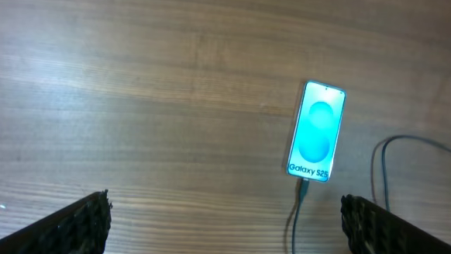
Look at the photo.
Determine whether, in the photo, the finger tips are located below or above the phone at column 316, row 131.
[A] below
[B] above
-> A
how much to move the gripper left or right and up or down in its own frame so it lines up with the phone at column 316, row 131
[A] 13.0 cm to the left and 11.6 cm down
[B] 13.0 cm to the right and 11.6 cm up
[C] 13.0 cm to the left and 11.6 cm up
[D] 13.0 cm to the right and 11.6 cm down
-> D
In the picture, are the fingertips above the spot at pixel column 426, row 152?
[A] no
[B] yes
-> A
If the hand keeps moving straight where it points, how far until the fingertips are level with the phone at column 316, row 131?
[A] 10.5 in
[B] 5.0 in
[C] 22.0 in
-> A
